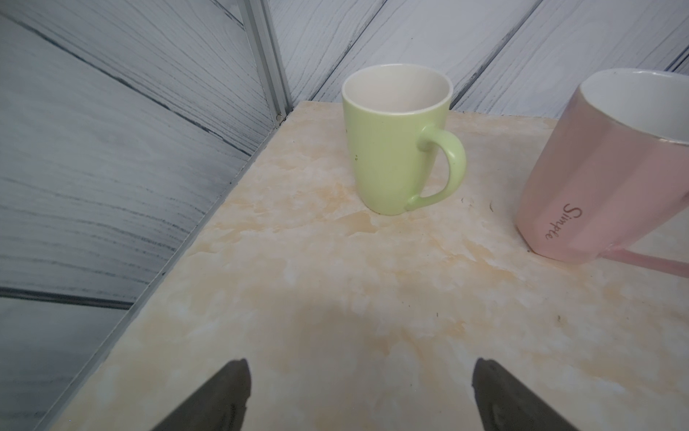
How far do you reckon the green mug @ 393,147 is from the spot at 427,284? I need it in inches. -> 3.9
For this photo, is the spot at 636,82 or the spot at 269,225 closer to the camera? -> spot at 636,82
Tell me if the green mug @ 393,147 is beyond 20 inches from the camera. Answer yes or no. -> no
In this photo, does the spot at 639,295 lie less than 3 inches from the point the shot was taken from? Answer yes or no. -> no
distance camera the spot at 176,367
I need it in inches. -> 6.4
